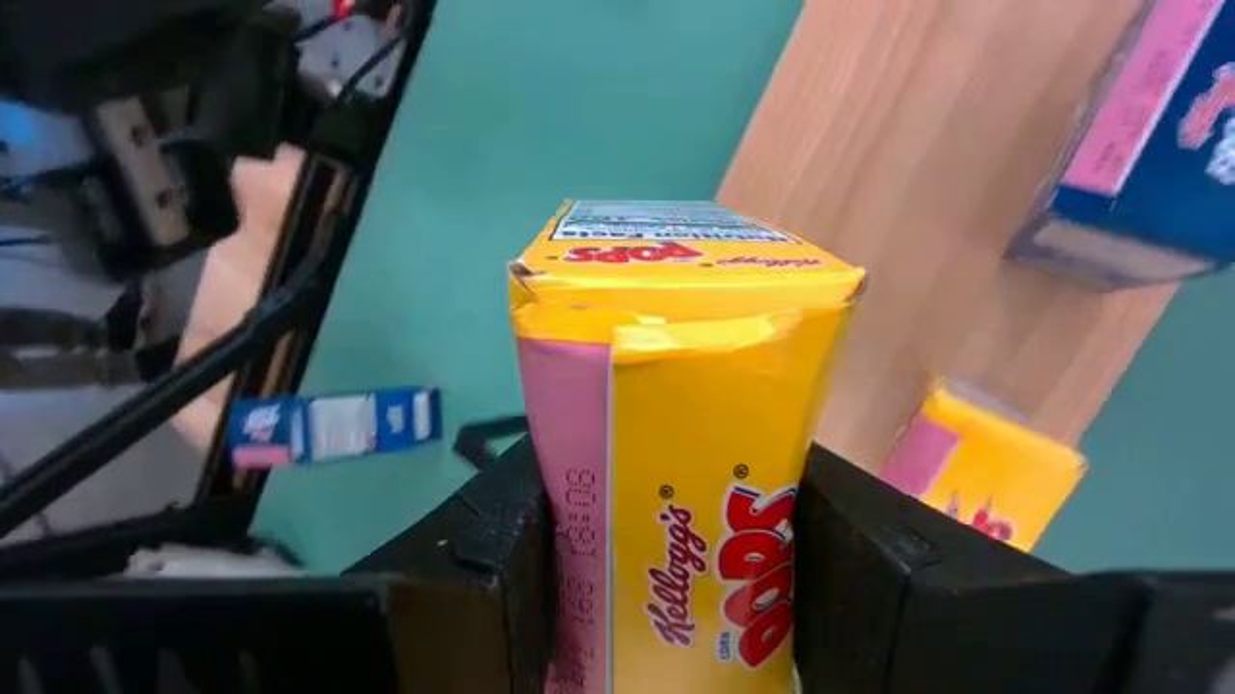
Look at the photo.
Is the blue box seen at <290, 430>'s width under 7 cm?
Yes.
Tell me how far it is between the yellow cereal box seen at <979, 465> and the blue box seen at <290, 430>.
35.6 cm.
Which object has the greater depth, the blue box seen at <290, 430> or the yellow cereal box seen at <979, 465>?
The blue box.
